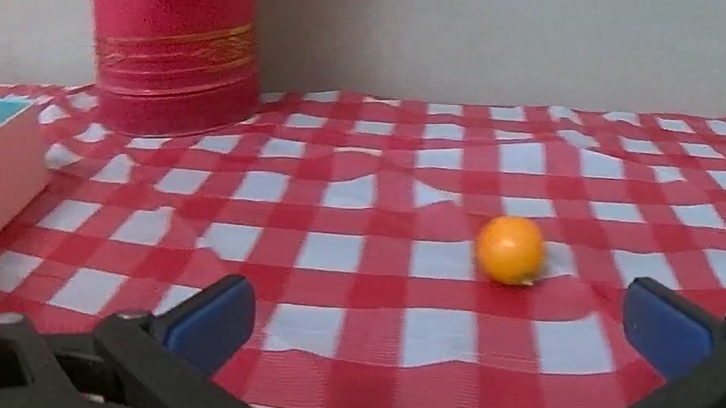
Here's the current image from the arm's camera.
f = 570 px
Q: Check whether the width of the orange fruit seen at [508, 243] is under 6 cm.
A: yes
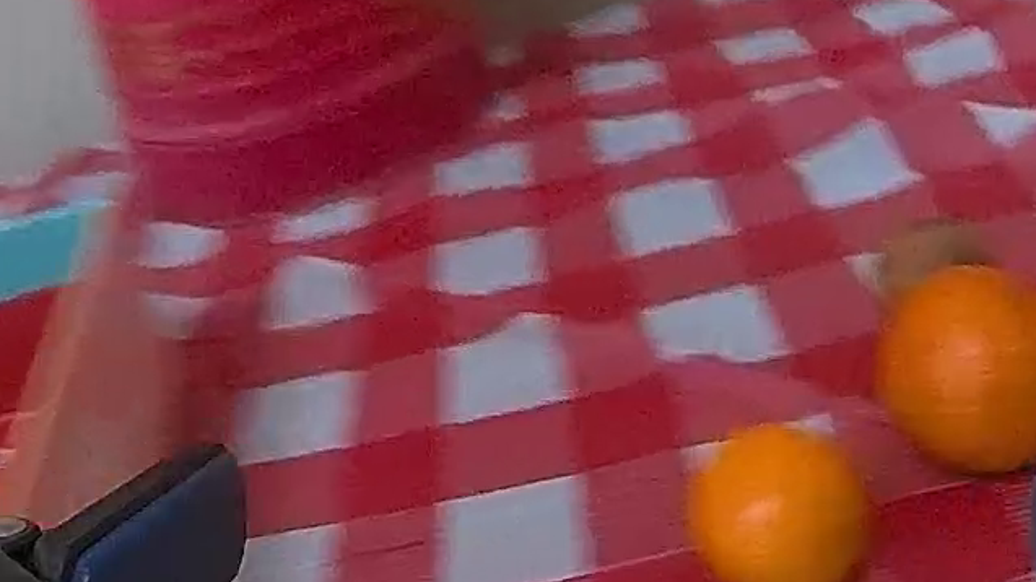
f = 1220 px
Q: Check whether the width of the medium orange seen at [781, 511] is under 8 cm.
A: yes
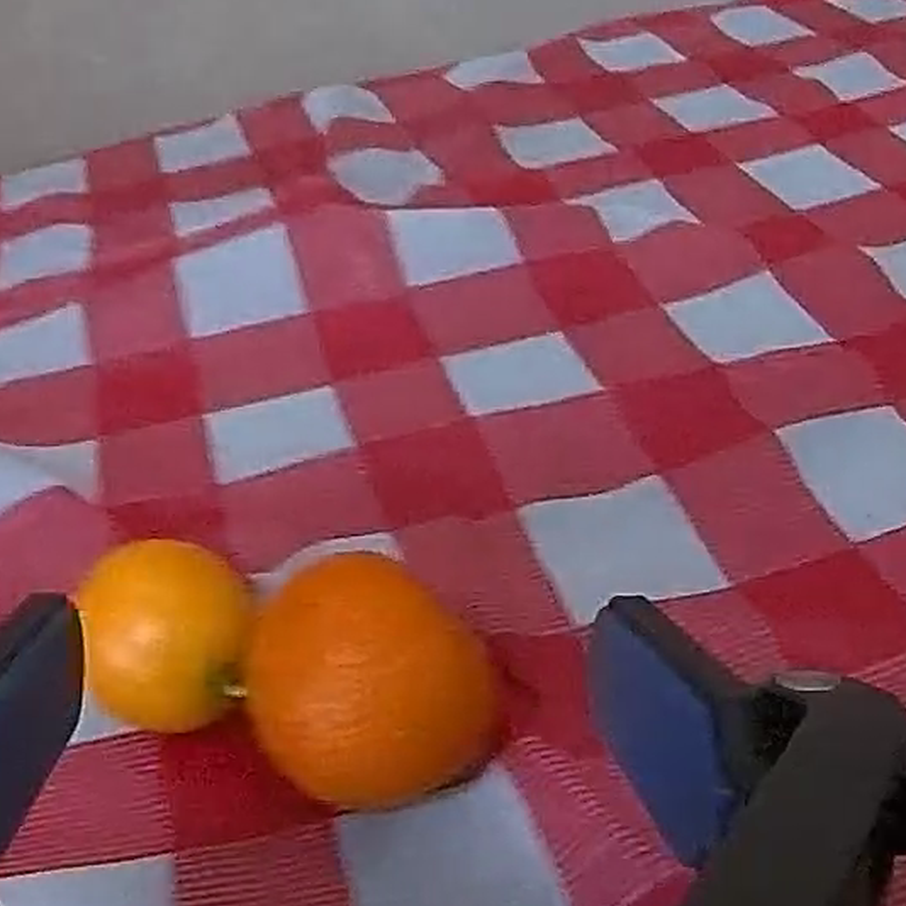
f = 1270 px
Q: Check whether the width of the small orange seen at [370, 694] is under 8.1 cm.
A: yes
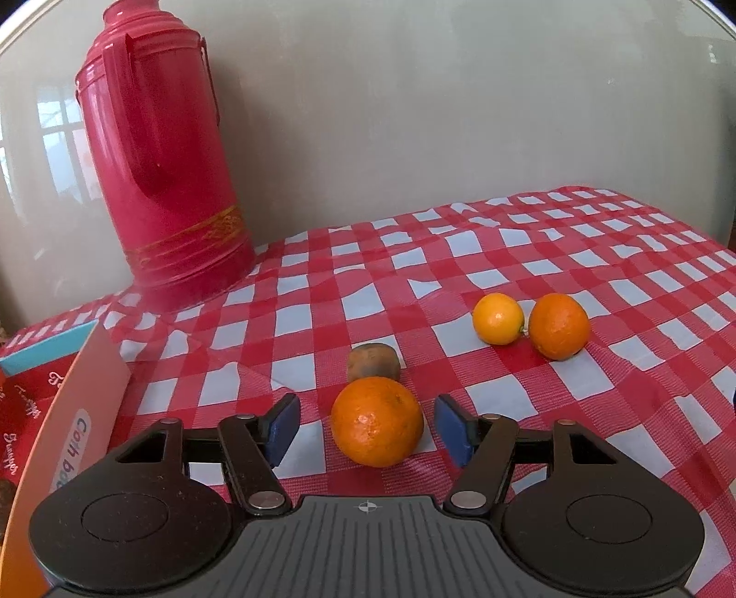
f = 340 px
Q: Check whether the width of the large orange seen at [376, 420] is under 2 cm.
A: no
